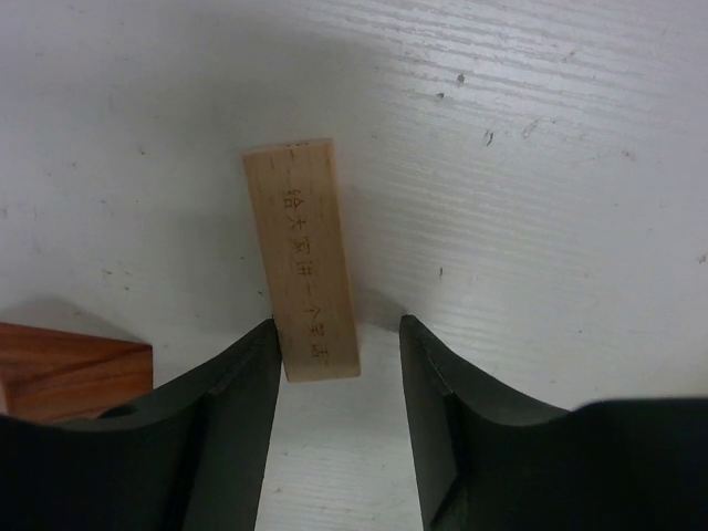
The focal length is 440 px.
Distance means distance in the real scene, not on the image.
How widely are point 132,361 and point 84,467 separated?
0.115m

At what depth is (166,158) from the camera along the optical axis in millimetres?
130

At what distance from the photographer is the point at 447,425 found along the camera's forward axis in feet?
0.236

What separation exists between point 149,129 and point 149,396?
0.081 metres

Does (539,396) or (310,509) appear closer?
(539,396)

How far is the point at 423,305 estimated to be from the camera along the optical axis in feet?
0.496

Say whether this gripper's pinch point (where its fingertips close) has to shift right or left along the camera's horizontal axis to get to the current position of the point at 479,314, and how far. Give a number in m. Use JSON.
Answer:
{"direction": "right", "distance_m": 0.048}

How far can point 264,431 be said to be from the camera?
0.120m

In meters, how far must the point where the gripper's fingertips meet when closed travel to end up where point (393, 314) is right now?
0.019

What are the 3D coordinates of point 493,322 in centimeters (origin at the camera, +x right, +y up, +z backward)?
(4.9, -1.9, -15.4)

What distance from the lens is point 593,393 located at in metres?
0.167

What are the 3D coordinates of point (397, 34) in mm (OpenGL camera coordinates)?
(11, 64, -118)

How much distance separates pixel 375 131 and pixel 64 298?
118 millimetres

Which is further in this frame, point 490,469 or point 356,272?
point 356,272

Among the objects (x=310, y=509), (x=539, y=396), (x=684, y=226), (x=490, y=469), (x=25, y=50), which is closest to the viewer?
(x=490, y=469)

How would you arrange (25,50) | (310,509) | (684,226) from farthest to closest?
(310,509)
(684,226)
(25,50)

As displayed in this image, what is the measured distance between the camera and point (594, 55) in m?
0.121

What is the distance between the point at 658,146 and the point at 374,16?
0.306 ft

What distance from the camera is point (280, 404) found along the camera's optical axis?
167mm

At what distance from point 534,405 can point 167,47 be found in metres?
0.125

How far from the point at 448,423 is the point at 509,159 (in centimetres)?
9.0

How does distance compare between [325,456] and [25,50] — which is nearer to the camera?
[25,50]

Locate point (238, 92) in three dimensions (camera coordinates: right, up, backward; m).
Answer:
(-0.033, 0.050, -0.123)

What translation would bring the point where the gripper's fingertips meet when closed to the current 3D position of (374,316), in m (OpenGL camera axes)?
(0.012, 0.002, -0.003)

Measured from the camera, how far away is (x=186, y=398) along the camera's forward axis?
0.080 m

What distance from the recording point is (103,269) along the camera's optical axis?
144 millimetres

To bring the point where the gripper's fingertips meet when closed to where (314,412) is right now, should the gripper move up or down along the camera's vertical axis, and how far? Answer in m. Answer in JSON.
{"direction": "down", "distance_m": 0.036}
